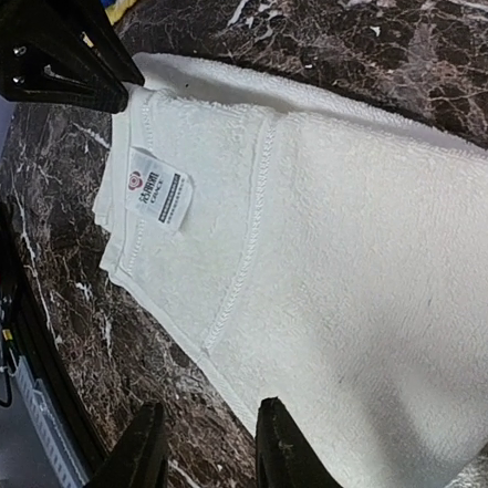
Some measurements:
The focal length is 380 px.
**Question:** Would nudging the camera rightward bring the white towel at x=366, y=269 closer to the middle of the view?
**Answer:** Yes.

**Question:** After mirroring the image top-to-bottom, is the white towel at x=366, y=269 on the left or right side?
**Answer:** Right.

